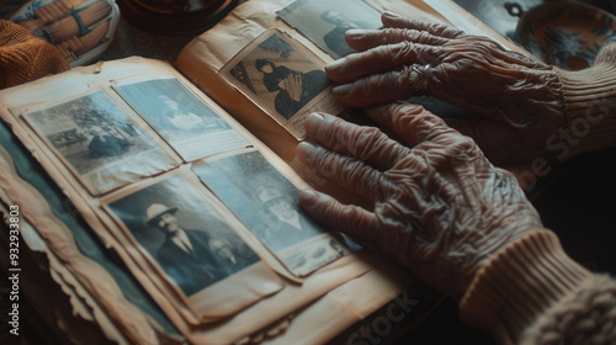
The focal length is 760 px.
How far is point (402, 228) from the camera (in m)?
0.450
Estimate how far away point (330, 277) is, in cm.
44.6
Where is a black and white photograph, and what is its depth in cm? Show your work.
Pixel: (270, 210)
Edges: (212, 160), (327, 263)
Size in pixels = sqrt((327 - 212)^2 + (263 - 160)^2) = 154 px
Real size: about 9.5 cm
Depth = focal length * real size / size in pixels = 760 * 9.5 / 154 = 46.9 cm
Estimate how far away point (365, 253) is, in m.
0.467
